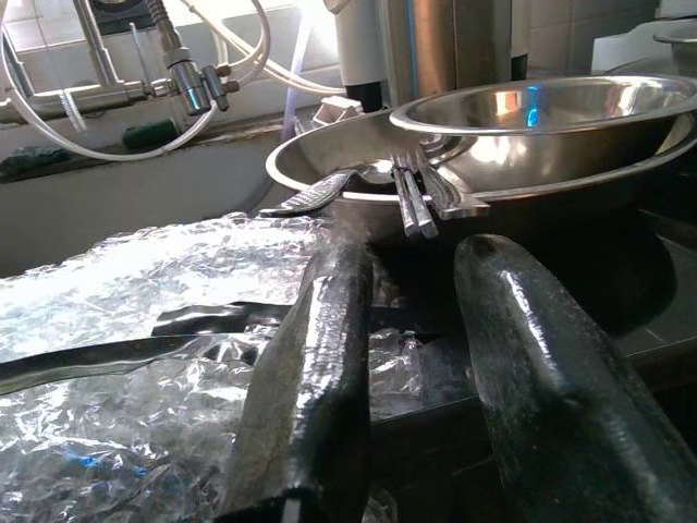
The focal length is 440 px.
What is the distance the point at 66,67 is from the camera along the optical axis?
0.52 meters

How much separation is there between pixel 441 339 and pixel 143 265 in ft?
0.31

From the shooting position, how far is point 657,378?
11.4 centimetres

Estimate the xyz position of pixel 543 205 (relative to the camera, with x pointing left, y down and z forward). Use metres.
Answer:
(-0.065, -0.016, 0.144)

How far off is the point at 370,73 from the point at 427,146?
28.6cm

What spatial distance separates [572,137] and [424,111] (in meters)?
0.09

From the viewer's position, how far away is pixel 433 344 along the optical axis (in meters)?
0.11

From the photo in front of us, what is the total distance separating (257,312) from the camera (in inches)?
4.77

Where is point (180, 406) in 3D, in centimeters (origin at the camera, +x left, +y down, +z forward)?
(3.5, 3.2, 9.2)

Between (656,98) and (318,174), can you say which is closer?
(656,98)

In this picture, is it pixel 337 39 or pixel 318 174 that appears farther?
pixel 337 39

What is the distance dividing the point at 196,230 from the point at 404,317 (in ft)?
0.26

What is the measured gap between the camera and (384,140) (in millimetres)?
275

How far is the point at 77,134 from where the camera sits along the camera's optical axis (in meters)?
0.52

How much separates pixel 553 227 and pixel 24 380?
163 millimetres

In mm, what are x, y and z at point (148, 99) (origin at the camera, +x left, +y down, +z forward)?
(240, -185, 525)

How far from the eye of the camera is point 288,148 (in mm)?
235

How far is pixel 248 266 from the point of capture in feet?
0.47

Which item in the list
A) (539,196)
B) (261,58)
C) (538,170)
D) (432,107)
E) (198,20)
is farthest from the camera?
(198,20)

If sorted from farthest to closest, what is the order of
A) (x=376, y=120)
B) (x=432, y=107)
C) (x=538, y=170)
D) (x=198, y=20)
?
(x=198, y=20), (x=376, y=120), (x=432, y=107), (x=538, y=170)

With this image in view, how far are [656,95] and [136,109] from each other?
528mm

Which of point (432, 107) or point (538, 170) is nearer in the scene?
point (538, 170)

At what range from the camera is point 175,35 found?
0.36m
